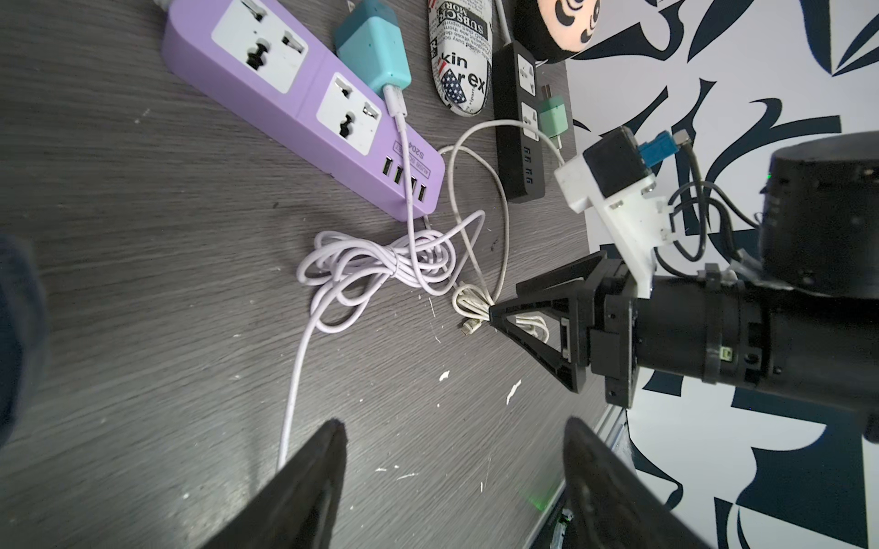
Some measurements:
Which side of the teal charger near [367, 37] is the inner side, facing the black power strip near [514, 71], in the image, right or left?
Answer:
Right.
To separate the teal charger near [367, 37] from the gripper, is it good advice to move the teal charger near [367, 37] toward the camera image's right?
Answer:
No.
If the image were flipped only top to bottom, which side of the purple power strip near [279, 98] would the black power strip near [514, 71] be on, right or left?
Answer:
Right.
